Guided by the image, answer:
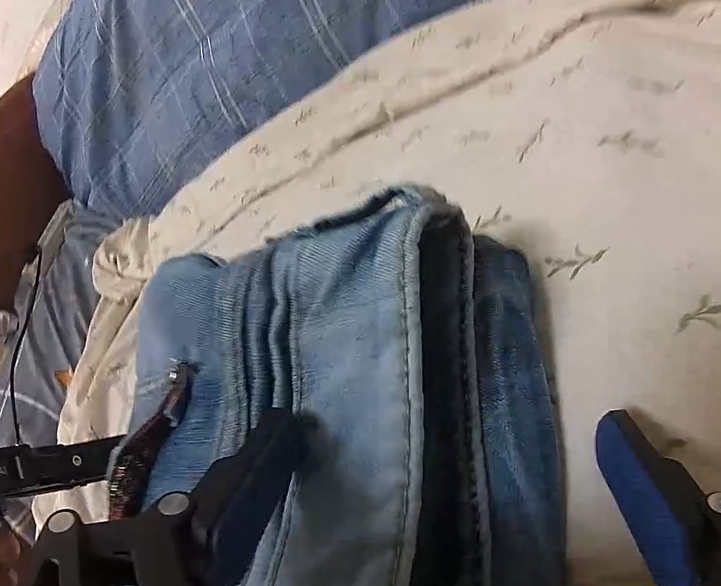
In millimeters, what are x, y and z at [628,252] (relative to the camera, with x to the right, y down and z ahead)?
(85, -13, 123)

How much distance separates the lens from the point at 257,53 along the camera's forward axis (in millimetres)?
424

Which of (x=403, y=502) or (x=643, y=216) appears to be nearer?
(x=403, y=502)

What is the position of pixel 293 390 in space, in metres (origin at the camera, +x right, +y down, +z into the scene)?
(-0.019, 0.027, 0.123)

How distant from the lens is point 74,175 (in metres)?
0.65

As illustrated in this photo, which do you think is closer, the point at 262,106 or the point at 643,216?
the point at 643,216

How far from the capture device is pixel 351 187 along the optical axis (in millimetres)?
276

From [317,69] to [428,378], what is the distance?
0.40m

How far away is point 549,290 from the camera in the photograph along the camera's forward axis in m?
0.14

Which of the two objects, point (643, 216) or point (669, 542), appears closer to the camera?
point (669, 542)

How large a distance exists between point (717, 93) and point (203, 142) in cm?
53.0

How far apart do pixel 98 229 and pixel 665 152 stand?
76.1cm

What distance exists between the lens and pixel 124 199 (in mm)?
629

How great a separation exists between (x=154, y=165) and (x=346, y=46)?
0.34m

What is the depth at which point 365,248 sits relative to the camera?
0.12 metres

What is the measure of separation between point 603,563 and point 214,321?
0.442ft

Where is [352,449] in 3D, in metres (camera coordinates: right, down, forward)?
(-0.003, 0.038, 0.103)

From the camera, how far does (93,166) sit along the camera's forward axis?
61.8cm

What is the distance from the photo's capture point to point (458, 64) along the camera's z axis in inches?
10.94

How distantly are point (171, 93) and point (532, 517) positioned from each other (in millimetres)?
586

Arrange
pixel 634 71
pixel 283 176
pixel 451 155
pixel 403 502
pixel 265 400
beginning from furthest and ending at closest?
pixel 283 176 → pixel 451 155 → pixel 634 71 → pixel 265 400 → pixel 403 502

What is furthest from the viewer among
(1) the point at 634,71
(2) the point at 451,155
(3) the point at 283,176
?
(3) the point at 283,176

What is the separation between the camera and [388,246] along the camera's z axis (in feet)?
0.38
